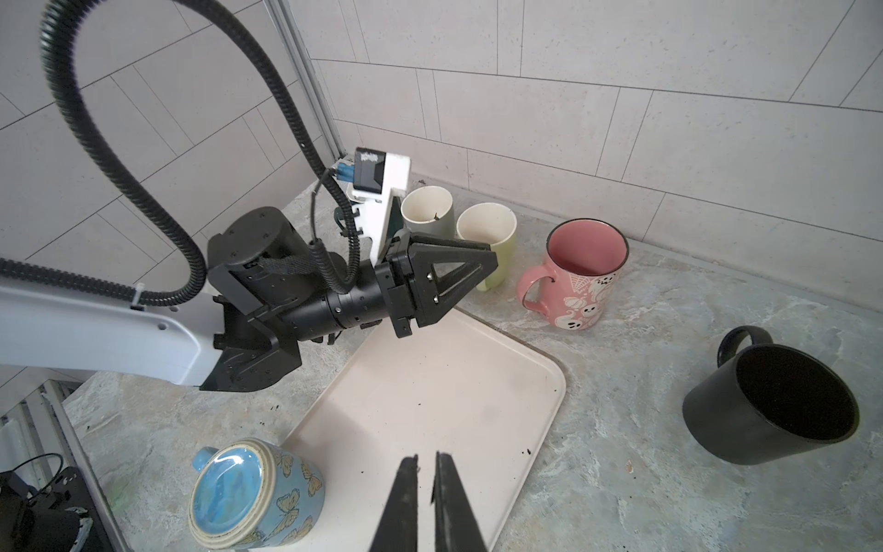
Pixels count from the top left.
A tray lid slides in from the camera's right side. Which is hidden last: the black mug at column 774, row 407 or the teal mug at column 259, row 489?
the teal mug
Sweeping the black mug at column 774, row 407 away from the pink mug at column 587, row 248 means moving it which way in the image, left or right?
right
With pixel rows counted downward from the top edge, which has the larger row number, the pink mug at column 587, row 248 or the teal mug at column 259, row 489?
the teal mug
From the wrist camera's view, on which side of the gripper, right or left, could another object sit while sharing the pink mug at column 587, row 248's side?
right
